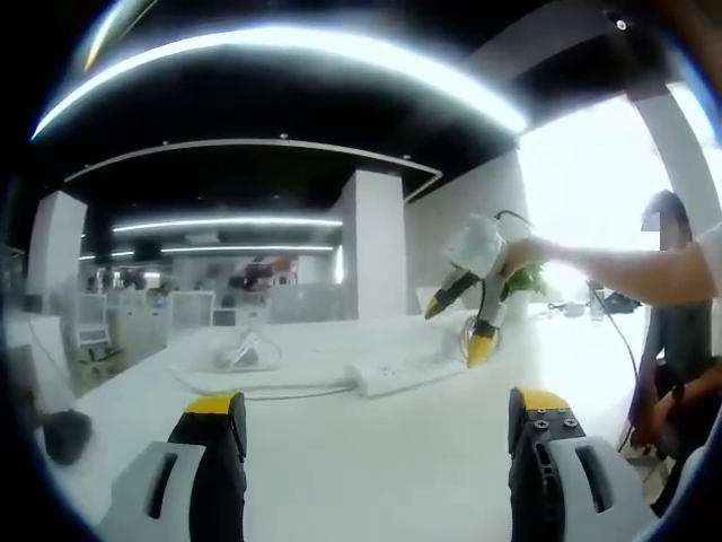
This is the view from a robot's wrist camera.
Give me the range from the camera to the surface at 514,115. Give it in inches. 67.5 in
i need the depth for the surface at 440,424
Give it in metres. 0.218 m
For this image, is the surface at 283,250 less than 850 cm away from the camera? yes
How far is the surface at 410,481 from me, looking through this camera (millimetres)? 132 mm
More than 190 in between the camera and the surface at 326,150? no
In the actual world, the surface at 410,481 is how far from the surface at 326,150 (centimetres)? 306.3 cm
